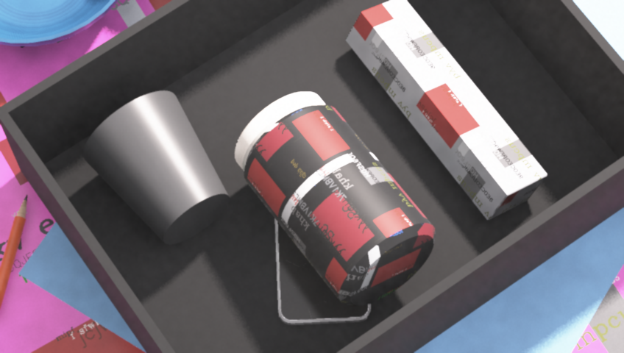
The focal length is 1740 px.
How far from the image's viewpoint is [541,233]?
4.135 ft

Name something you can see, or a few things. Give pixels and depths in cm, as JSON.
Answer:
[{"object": "cup", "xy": [158, 166], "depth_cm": 129.6}, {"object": "box", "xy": [445, 107], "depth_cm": 134.4}]

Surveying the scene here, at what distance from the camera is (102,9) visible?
1373mm

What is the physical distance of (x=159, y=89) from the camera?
140.0cm

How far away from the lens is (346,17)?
1427 millimetres

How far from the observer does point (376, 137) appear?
4.556ft

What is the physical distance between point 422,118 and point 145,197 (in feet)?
0.745

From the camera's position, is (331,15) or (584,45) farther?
(331,15)

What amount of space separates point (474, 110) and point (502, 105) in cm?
5.3

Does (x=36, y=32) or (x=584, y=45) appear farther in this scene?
(x=36, y=32)

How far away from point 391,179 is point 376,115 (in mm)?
122

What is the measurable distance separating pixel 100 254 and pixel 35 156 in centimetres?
9.0

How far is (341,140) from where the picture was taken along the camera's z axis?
128.6 cm

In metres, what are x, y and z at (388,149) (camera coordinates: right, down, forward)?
(0.061, -0.021, 1.385)

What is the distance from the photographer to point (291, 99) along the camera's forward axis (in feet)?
4.282

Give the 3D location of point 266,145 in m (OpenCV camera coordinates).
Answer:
(-0.034, -0.023, 1.290)

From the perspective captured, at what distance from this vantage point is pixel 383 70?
137.6 cm
